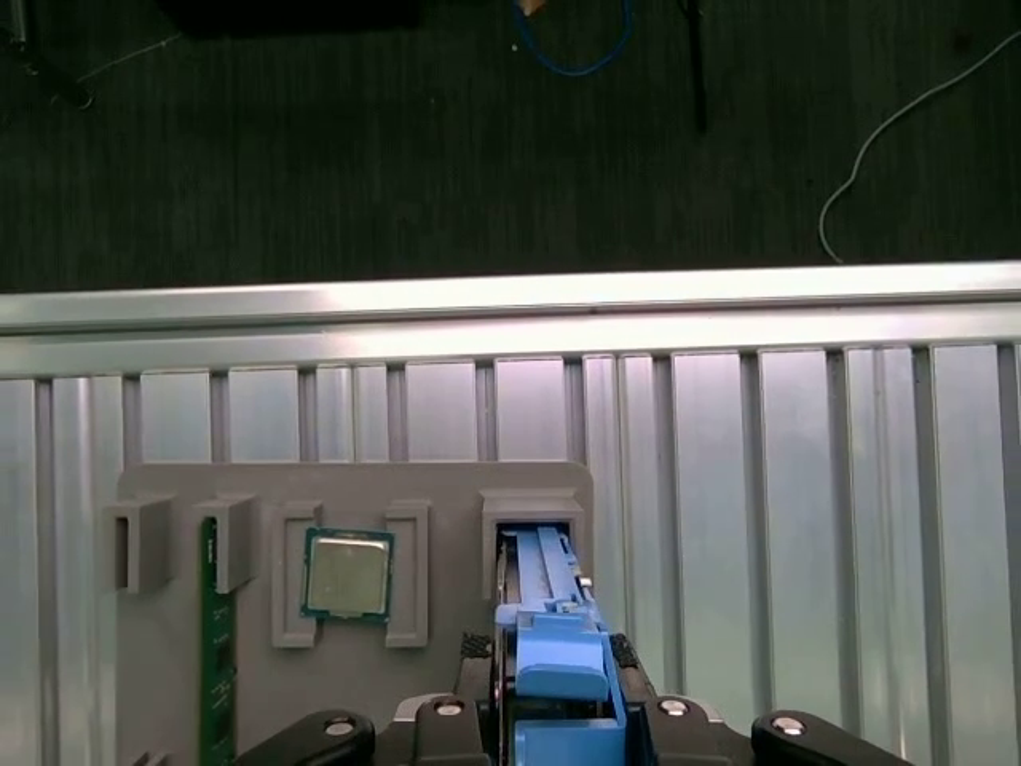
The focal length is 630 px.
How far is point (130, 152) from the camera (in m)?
1.101
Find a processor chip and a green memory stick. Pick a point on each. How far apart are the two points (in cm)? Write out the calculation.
Processor chip: at (348, 576), depth ≈ 25.8 cm
Green memory stick: at (209, 640), depth ≈ 25.1 cm
Offset in the image plane ≈ 5.9 cm
Depth offset = 25.8 - 25.1 = 0.7 cm
Total distance = sqrt(offset in the image plane^2 + depth offset^2) = sqrt(5.9^2 + 0.7^2) = 5.9 cm
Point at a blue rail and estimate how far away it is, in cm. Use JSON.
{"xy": [551, 631], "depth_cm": 13.5}
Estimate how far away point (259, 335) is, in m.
0.281
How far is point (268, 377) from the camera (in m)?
0.280
